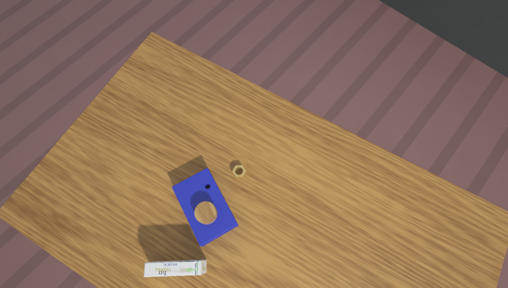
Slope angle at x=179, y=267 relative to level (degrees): 0°
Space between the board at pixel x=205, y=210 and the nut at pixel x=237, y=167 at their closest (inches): 0.8 inches
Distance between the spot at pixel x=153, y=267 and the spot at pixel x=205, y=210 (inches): 2.6 inches
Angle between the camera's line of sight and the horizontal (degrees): 70°
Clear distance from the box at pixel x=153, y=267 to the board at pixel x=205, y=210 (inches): 0.5 inches
